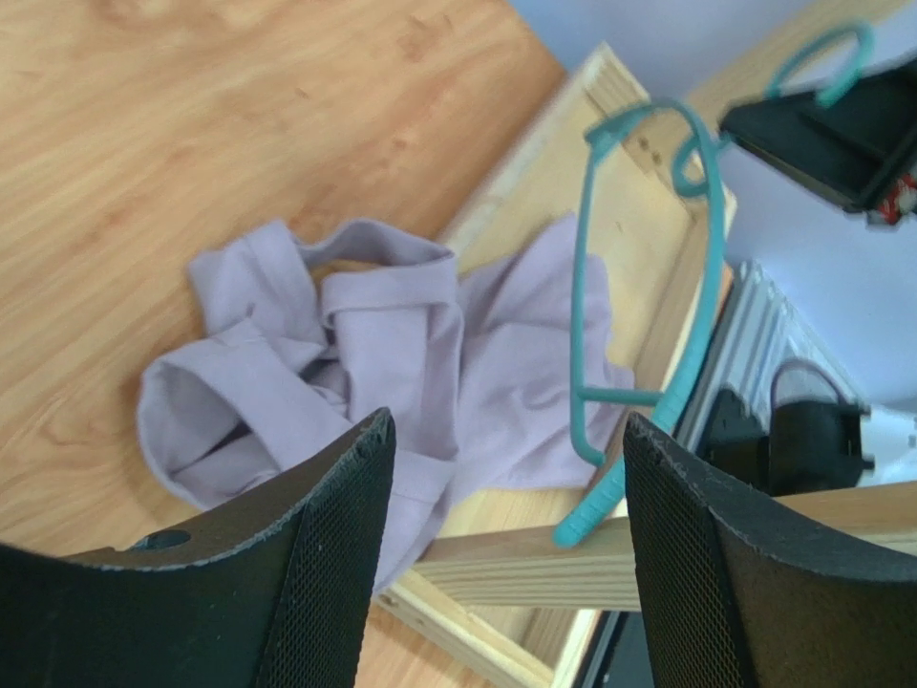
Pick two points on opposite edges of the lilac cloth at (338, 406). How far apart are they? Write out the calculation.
True size ≈ 28.6 cm
Opposite edges: (137, 411), (568, 401)
Size in the image = √((568 − 137)² + (411 − 401)²) = 431 px
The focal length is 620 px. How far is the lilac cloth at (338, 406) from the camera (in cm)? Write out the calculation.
Depth = focal length × true size / size in the image = 620 × 28.6 / 431 = 41.1 cm
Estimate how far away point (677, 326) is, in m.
0.63
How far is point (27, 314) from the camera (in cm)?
32.9
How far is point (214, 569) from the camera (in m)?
0.06
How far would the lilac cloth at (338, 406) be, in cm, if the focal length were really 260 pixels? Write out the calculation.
Depth = focal length × true size / size in the image = 260 × 28.6 / 431 = 17.3 cm
